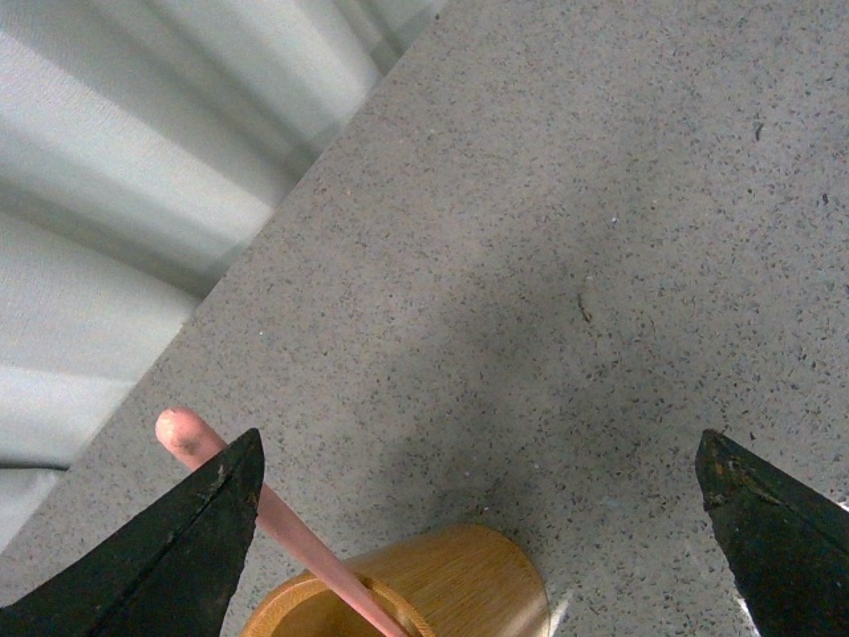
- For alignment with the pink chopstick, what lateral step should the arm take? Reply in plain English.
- The off-center distance of the pink chopstick from the gripper centerline is 48 millimetres left.
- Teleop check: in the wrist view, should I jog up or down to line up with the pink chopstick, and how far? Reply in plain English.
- In the gripper frame, the vertical correction needed to align with the pink chopstick is 10 millimetres up.
